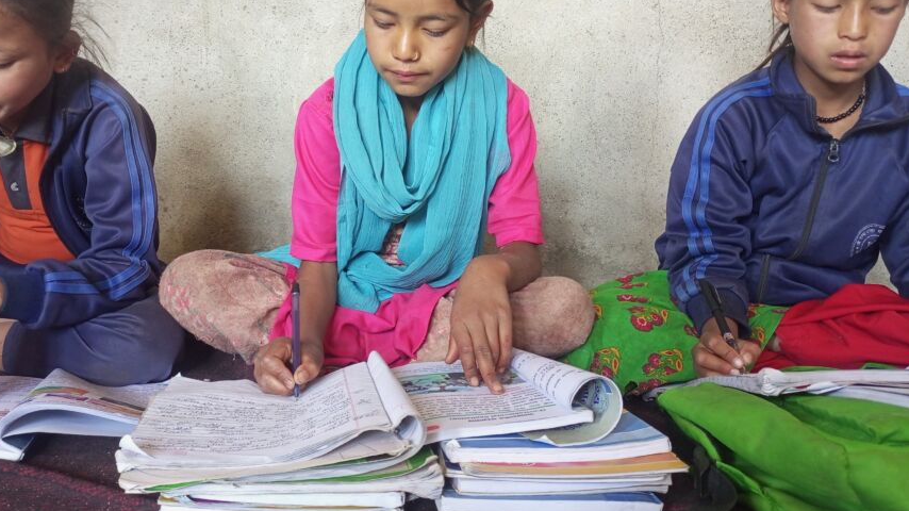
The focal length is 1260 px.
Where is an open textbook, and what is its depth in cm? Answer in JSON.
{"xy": [347, 421], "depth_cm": 89.0}
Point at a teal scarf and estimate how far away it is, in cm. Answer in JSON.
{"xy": [412, 176], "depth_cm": 119.9}
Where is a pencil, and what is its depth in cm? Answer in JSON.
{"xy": [295, 335], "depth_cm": 101.1}
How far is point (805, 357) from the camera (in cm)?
111.3
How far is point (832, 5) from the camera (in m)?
1.137
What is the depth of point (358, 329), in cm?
118.8
